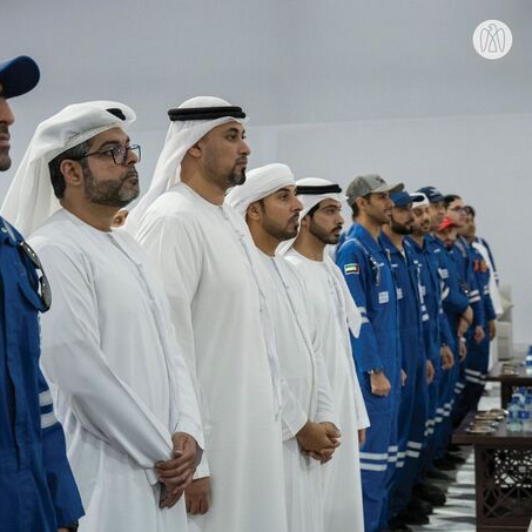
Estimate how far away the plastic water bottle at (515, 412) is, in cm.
653.1
